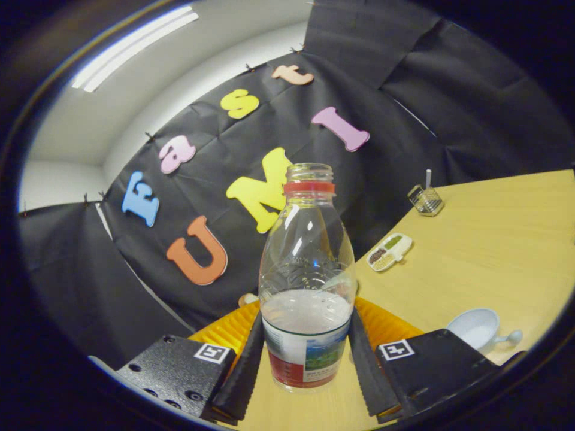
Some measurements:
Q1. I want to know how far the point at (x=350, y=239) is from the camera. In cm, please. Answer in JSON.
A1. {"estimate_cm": 82.3}

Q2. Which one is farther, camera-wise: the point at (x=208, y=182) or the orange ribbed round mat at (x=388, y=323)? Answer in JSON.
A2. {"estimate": "point at (x=208, y=182)"}

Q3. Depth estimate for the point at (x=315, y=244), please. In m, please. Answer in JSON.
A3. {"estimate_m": 0.098}

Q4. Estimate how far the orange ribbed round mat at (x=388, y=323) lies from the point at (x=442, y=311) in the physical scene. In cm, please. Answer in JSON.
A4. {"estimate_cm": 24.6}

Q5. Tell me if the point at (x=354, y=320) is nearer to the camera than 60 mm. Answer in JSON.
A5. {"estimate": false}

